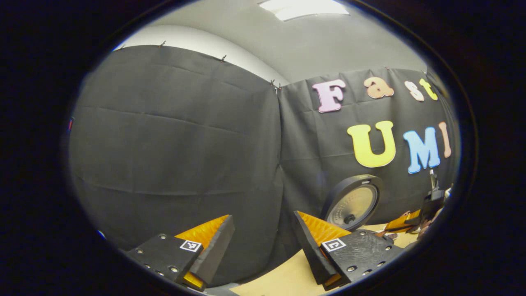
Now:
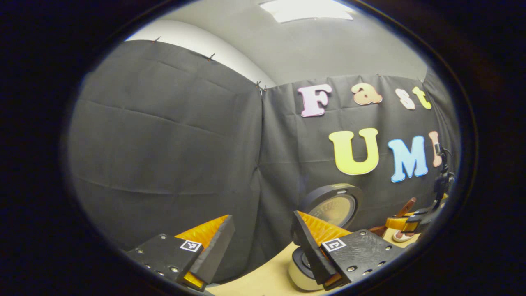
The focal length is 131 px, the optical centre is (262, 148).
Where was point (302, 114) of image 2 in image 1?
[319, 110]
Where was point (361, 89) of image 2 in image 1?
[373, 82]
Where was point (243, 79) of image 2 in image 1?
[258, 79]
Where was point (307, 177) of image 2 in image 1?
[329, 172]
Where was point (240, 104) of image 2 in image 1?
[257, 103]
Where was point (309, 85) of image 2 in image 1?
[323, 81]
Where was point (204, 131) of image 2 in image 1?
[227, 131]
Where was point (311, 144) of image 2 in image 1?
[331, 139]
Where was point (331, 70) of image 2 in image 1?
[341, 66]
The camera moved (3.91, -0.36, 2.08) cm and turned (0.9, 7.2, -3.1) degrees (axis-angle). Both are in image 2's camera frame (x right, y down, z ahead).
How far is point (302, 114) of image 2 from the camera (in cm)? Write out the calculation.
Match in image 1: (319, 110)
Lens distortion: too large to triangulate
Estimated depth ≈ 103.4 cm
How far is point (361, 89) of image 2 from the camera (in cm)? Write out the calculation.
Match in image 1: (373, 82)
Lens distortion: too large to triangulate
Estimated depth ≈ 78.0 cm
